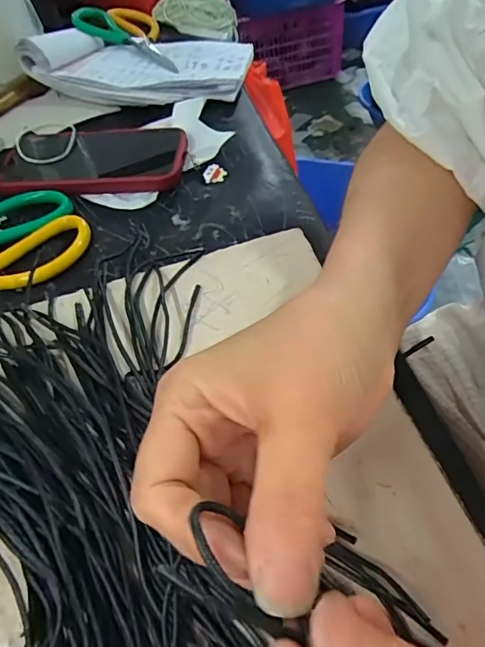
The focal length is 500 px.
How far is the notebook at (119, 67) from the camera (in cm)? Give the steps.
Endpoints: (17, 53), (247, 73)
True size ≈ 24.7 cm
Size in pixels = √((247 − 17)² + (73 − 53)²) = 231 px
Distance from the camera = focal length × true size / size in pixels = 500 × 24.7 / 231 = 53.5 cm
